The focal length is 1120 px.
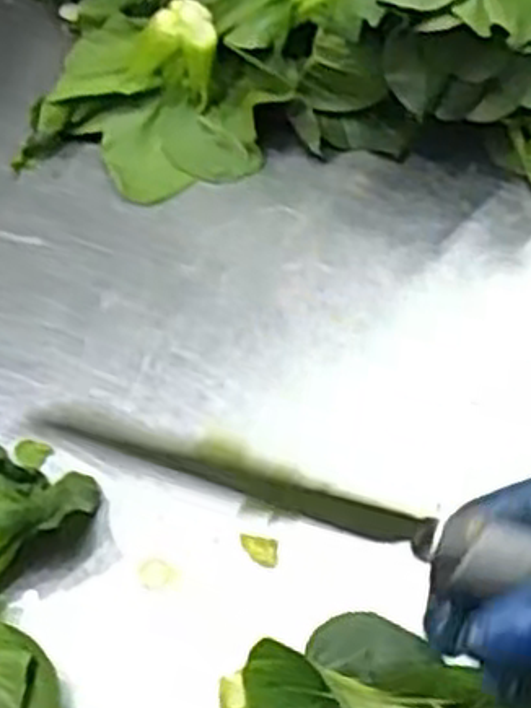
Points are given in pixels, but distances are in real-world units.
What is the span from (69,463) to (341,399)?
4.99 inches

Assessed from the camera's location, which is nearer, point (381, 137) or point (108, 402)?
point (108, 402)

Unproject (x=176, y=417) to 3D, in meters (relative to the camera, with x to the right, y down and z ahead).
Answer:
(-0.040, 0.029, 0.514)

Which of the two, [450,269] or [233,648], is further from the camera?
[450,269]

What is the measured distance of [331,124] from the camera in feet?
1.946

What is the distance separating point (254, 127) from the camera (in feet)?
1.940

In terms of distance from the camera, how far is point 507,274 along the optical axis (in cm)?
55.0

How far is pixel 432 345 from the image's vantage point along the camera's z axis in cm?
53.1

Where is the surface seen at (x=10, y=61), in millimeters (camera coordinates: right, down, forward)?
(-142, -163, 640)

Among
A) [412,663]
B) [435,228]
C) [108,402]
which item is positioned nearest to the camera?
[412,663]

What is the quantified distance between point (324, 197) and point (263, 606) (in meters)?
0.226

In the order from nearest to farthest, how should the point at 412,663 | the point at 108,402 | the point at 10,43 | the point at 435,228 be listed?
the point at 412,663, the point at 108,402, the point at 435,228, the point at 10,43

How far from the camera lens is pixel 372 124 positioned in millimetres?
589

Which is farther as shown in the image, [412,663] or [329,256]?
[329,256]

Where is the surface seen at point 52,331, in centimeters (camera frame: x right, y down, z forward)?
(-10.1, -1.1, 54.0)

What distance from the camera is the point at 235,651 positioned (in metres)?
0.448

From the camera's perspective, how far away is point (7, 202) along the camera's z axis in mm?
588

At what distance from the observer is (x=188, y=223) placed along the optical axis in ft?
1.882

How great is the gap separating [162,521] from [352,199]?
20.6 cm

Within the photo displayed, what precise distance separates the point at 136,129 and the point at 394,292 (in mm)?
164

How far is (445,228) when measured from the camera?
1.861 ft

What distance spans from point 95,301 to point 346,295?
0.398 ft

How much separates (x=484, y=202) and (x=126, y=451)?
224mm
